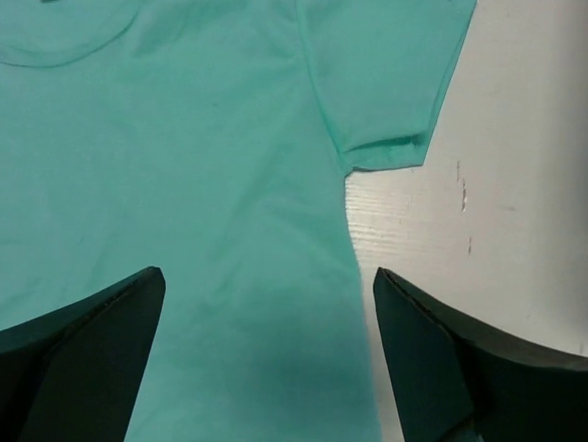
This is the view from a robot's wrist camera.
Question: how far away is pixel (63, 284) from the camera in this shot
I need it in centimetres. Return JSON.
Answer: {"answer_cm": 30.9}

Question: From where this photo was taken, how far away is pixel (199, 328)? I need it in centimetres. Return JSON.
Answer: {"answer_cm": 29.6}

Question: Which sits in front relative to the camera, pixel (580, 375) or pixel (338, 195)? Return JSON.
Answer: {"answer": "pixel (580, 375)"}

Question: In this picture, how far from the camera is pixel (527, 14)? I need it in centimetres. Return JSON.
Answer: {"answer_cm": 30.1}

Question: Any idea how far pixel (338, 195) is from pixel (580, 375)? I need it in centimetres. Return JSON.
Answer: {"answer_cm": 25.4}

